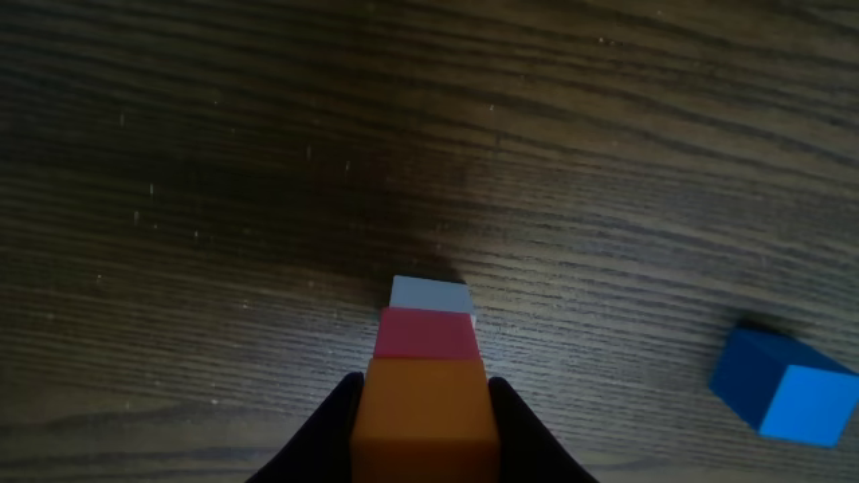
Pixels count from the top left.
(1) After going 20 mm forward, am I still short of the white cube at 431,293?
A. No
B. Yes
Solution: B
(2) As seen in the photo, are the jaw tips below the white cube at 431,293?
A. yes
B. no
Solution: A
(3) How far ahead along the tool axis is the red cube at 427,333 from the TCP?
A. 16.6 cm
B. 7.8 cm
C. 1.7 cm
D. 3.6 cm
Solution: C
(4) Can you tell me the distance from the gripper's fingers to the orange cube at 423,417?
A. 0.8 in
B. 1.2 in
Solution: A
